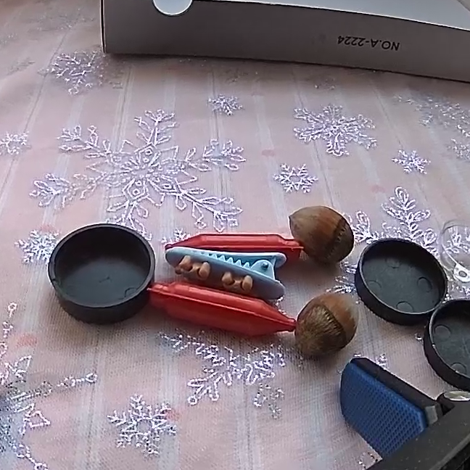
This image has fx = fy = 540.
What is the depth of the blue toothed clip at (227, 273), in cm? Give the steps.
True size ≈ 3.2 cm
Edge pixels: (176, 271), (275, 276)
Size in pixels = √((275 − 176)² + (276 − 271)²) = 99 px
Depth = focal length × true size / size in pixels = 540 × 3.2 / 99 = 17.5 cm
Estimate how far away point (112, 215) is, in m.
0.207
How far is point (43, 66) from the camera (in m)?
0.289
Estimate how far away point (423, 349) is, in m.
0.164
